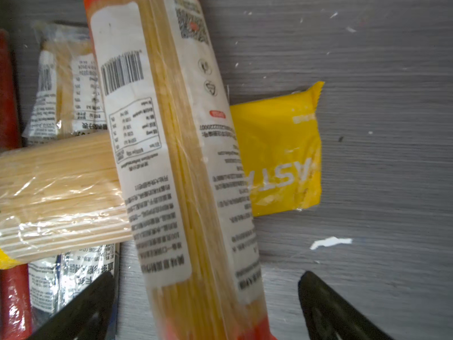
Q1. The crosswise bag @ x=45, y=191 - right of the hand or not? (yes/no)
A1. No

Q2. What forward distance along the tool axis separates the fingertips from the crosswise bag @ x=45, y=191? (Unit: m)
A2. 0.054 m

Q3. Looking at the wrist camera feed, what's the up/down separation between the crosswise bag @ x=45, y=191 and the gripper's pointing line? (Unit: m)
A3. 0.015 m up

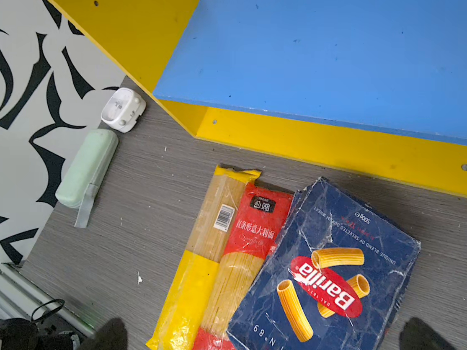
Q4. The Barilla rigatoni box @ x=329, y=291 - right of the hand or not? (yes/no)
A4. Yes

Q5. What forward distance along the tool axis separates the fingertips from the Barilla rigatoni box @ x=329, y=291? (Unit: m)
A5. 0.160 m

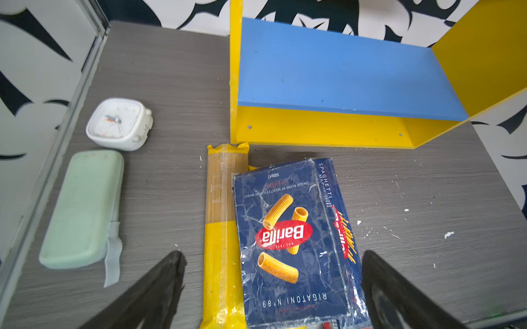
Q6. The white clock @ x=118, y=122 - right of the hand or not? (yes/no)
A6. No

Q7. What forward distance along the tool axis separates the fingertips from the white clock @ x=118, y=122? (Unit: m)
A7. 0.285 m

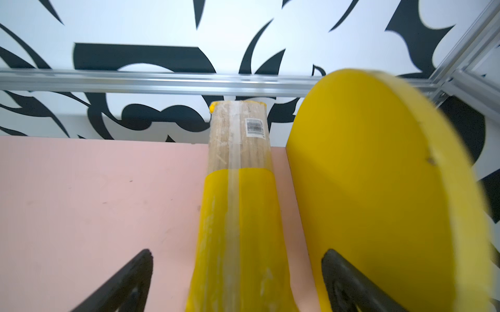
Q8. What forward distance along the tool axis separates the fingertips from the yellow-ended spaghetti bag @ x=238, y=189? (Unit: m)
A8. 0.071 m

